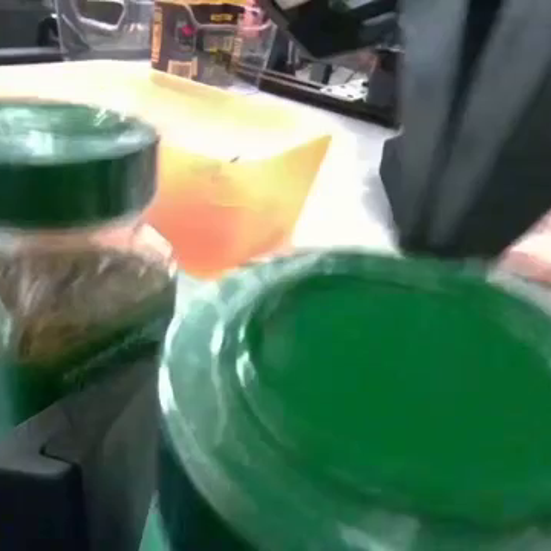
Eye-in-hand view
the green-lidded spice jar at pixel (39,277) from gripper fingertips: 0.056 metres.
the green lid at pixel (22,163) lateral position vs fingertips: 0.041 metres left.
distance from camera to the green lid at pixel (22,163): 0.071 metres.
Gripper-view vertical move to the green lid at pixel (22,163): Up.
